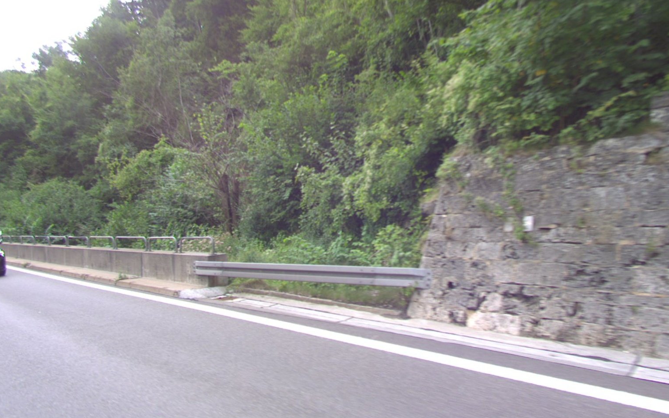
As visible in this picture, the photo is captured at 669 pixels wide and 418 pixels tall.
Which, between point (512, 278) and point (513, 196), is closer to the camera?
point (512, 278)

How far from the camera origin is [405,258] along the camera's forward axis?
26.5 ft

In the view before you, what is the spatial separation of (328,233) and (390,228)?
1987 mm

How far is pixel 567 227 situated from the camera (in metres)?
5.60

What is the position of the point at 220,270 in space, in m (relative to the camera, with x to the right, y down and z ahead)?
(-2.52, 1.34, 9.86)

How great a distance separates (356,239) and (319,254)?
1040 millimetres

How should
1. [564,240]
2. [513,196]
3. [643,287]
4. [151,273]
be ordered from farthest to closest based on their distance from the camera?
[151,273], [513,196], [564,240], [643,287]

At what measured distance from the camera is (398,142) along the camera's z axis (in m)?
10.9

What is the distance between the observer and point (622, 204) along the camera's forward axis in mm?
5227

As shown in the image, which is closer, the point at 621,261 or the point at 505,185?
the point at 621,261

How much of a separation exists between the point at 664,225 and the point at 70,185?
143 feet

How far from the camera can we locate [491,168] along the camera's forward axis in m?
6.67

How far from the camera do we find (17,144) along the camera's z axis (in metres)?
52.9

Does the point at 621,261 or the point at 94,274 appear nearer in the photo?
the point at 621,261

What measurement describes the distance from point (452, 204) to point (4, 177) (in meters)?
56.2

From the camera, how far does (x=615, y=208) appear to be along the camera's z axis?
5.28m

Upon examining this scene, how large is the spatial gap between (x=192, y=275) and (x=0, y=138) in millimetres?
53133

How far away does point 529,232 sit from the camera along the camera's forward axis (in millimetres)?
5904

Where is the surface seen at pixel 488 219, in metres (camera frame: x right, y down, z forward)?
(2.30, 0.16, 6.40)

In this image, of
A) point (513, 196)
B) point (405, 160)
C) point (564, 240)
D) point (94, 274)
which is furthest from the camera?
point (94, 274)

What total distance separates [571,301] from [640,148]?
6.69 ft

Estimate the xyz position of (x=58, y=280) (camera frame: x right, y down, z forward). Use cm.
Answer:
(-883, 225, 1455)

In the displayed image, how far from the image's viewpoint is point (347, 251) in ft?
34.0
